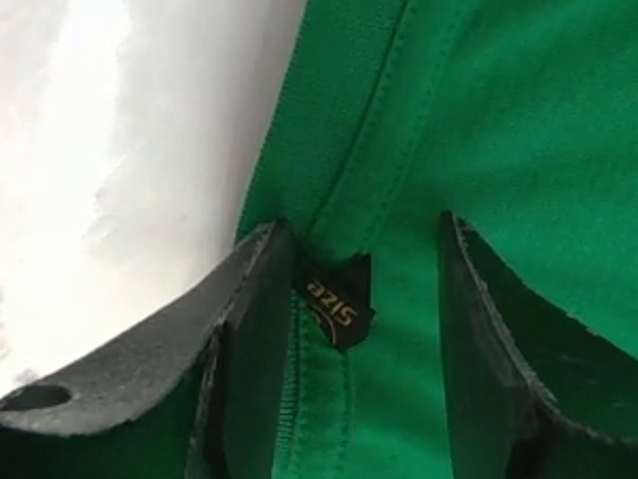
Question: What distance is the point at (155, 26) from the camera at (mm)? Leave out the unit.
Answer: 137

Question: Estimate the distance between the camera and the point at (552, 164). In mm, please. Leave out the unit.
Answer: 149

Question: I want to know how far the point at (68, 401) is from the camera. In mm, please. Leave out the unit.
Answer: 75

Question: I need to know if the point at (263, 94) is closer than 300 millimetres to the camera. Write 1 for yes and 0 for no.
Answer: 1

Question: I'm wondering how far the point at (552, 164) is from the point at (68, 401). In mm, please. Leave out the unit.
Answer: 102

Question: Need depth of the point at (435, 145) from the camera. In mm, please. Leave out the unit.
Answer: 146

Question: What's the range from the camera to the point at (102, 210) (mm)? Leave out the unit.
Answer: 152

